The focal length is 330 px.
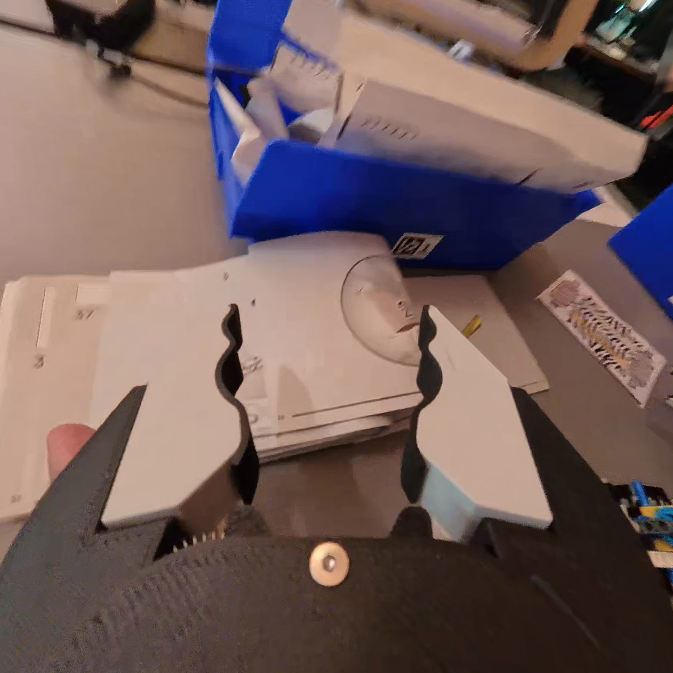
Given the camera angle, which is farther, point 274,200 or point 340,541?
point 274,200

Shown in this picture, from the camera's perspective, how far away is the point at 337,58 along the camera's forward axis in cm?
19.2

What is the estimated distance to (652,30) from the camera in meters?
2.040

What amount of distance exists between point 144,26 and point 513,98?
41.4cm

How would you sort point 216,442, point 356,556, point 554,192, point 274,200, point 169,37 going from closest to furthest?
point 356,556 < point 216,442 < point 274,200 < point 554,192 < point 169,37

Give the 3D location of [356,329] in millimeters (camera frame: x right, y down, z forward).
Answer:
(12, -4, 206)

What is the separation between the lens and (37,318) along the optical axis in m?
0.178

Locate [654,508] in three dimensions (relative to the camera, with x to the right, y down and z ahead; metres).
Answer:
(0.200, 0.108, 0.205)

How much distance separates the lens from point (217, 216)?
0.262m

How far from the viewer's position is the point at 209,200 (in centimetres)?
26.8

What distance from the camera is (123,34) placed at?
0.335 metres

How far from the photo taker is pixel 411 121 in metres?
0.178

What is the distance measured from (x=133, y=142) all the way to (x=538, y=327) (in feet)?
1.331

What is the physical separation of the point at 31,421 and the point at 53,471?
1.38 inches

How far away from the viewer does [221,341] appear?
0.107 meters

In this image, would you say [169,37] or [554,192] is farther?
[169,37]

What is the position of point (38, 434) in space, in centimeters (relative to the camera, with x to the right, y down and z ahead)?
(-14.0, 4.7, 15.3)

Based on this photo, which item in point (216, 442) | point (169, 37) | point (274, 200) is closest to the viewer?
point (216, 442)

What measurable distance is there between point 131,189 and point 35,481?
203 mm

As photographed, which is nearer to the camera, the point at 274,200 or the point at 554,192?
the point at 274,200

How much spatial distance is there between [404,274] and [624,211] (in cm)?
55.1

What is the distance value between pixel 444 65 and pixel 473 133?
38 mm

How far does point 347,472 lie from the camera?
0.195 metres
